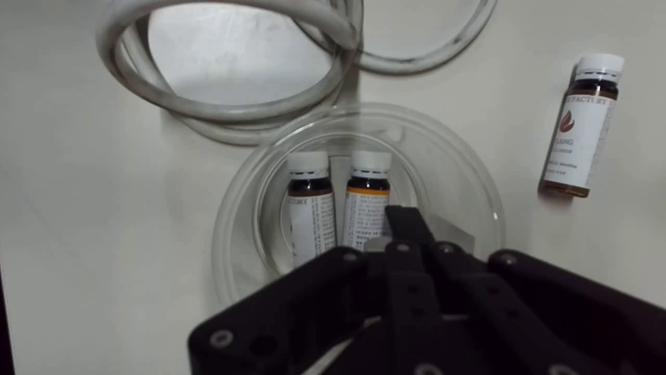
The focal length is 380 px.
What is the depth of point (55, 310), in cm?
21.5
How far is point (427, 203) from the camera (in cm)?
22.7
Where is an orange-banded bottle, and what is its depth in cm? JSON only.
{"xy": [367, 213], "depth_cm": 20.1}
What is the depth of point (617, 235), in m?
0.245
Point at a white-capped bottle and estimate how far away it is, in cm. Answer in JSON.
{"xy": [310, 218], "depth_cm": 19.7}
